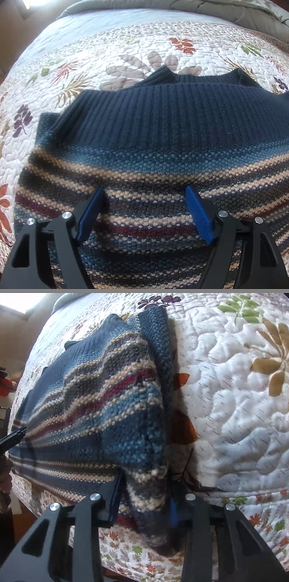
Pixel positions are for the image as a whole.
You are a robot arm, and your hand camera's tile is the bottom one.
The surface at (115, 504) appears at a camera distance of 0.076 m.
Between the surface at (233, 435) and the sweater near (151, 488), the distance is 0.069 m.
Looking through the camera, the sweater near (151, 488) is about 0.083 m away.
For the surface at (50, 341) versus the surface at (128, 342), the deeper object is the surface at (50, 341).
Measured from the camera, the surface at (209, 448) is 0.094 m away.
